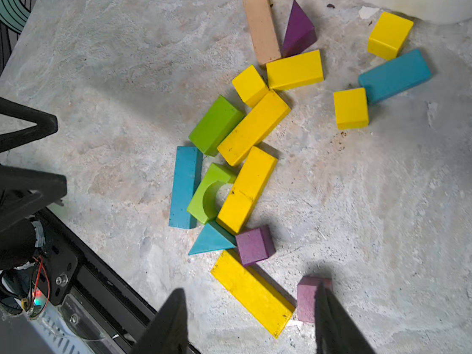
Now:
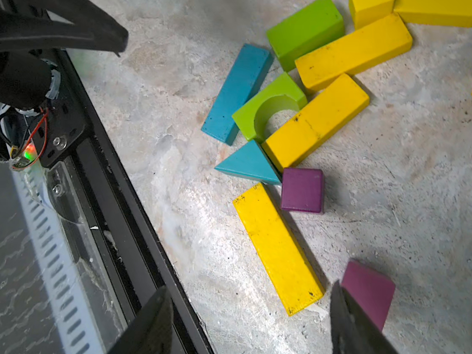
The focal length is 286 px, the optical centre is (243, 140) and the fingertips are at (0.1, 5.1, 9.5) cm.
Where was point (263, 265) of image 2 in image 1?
[248, 310]
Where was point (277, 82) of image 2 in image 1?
[210, 172]
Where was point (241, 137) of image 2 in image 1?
[199, 223]
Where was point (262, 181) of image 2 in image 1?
[225, 249]
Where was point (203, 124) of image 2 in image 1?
[169, 219]
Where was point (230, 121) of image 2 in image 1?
[187, 213]
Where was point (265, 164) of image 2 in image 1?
[222, 238]
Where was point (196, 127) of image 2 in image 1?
[164, 222]
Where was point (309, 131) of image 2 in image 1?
[244, 198]
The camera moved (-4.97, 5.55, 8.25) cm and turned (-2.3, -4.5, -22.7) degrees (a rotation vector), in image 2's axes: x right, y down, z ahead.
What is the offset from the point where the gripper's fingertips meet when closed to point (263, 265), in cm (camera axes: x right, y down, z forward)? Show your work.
In image 1: (248, 310)
Lens distortion: small, but non-square pixels can throw off triangulation
Estimated depth ≈ 22.4 cm
Right of the camera ≈ 1.6 cm
Down from the camera ≈ 9.1 cm
From the fingertips = (right, down, depth) − fingertips = (1.6, 9.1, 22.4) − (0.1, 5.1, 9.5) = (1.5, 4.0, 12.9) cm
Between the fingers? no
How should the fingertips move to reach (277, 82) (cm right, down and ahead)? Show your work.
In image 1: (210, 172)
Lens distortion: small, but non-square pixels can throw off triangulation
Estimated depth ≈ 24.4 cm
Right of the camera ≈ 3.0 cm
Down from the camera ≈ -4.7 cm
From the fingertips = (right, down, depth) − fingertips = (3.0, -4.7, 24.4) − (0.1, 5.1, 9.5) = (2.9, -9.8, 14.9) cm
Between the fingers? no
